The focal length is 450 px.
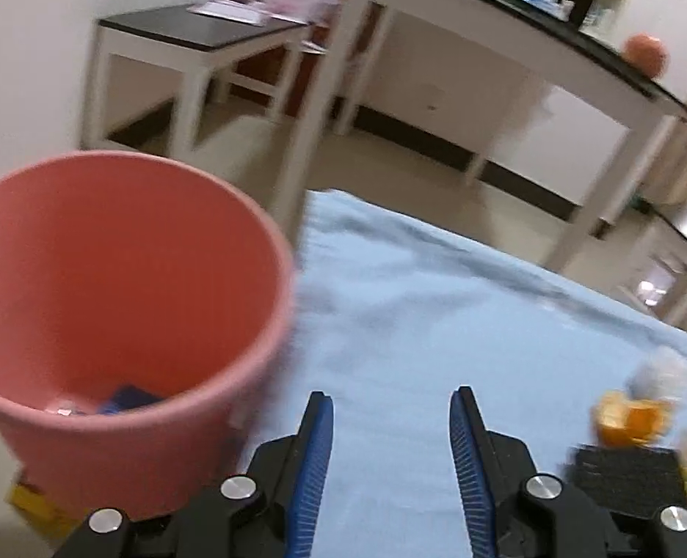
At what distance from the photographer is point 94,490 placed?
194mm

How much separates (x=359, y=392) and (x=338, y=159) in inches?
58.84

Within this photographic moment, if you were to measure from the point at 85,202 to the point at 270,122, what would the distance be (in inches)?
60.28

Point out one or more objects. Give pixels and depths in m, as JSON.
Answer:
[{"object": "pink plastic bucket", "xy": [103, 310], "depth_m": 0.349}, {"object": "crumpled white wad", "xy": [663, 374], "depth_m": 0.312}, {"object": "light blue cloth", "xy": [426, 303], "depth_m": 0.336}]

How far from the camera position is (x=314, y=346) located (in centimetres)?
25.5

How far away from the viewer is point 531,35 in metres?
0.655

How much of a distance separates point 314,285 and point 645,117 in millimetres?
773

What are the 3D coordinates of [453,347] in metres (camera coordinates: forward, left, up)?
(0.311, -0.078, -0.049)

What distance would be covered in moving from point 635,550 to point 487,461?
36mm

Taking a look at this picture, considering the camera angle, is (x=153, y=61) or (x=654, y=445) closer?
(x=654, y=445)

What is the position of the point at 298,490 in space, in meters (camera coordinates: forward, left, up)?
(0.081, 0.009, -0.041)

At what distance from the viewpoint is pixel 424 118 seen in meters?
1.908

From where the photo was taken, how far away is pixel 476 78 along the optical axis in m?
1.760

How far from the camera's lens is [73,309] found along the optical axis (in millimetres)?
337

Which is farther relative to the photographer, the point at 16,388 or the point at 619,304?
the point at 619,304

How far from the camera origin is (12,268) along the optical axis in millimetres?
261

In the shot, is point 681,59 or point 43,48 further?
point 681,59

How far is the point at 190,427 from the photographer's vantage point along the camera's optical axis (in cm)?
18.2
